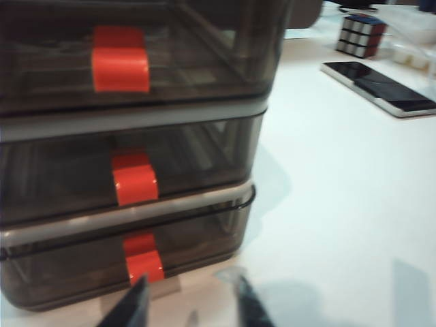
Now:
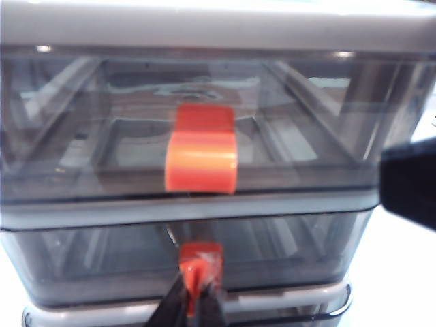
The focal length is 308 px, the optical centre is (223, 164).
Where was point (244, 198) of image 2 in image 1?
[163, 105]
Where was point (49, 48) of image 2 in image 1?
out of view
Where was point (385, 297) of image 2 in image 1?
[284, 199]
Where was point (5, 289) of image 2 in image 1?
out of view
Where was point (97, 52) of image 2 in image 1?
out of view
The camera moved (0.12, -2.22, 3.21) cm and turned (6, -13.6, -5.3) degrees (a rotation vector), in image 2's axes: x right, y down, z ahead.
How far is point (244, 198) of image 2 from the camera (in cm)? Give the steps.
Match in image 1: (163, 105)
Lens distortion: small
Without the rotation = (163, 105) rotated by (-6, 13.6, 5.3) degrees = (241, 137)
Shift in y = 137 - 198 = -61 px
Pixels from centre = 137 - 164 = -27 px
Depth = (focal length * move down - pixels from centre * move ahead) / shift = (308 * (-2.22) - (-27) * 3.21) / (-61) = (-683.76 - (-86.67)) / (-61) = -597.09 / (-61) = 9.8 cm
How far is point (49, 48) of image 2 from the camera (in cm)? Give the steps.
Match in image 1: out of view, so can't triangulate
Estimated depth: about 6.8 cm
